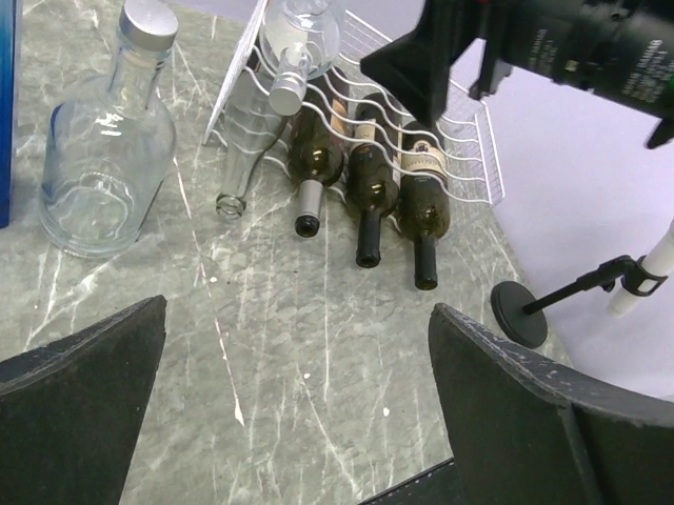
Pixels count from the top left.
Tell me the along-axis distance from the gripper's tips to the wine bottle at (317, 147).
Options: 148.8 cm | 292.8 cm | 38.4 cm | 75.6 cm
38.4 cm
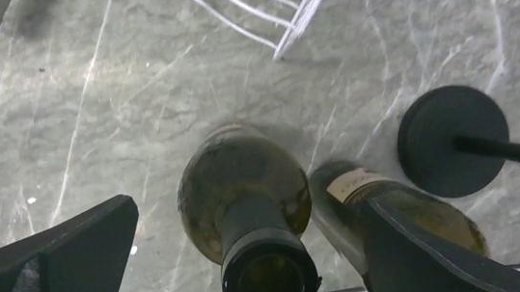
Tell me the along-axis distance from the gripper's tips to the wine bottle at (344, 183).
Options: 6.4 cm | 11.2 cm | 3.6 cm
11.2 cm
